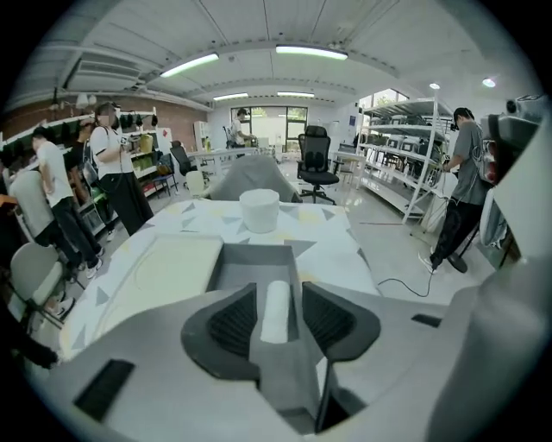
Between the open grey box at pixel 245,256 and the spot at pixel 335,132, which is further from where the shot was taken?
the spot at pixel 335,132
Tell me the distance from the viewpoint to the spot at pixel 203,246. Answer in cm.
~19.6 cm
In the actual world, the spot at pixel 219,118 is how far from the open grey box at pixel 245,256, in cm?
~639.5 cm
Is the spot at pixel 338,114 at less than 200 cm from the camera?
no
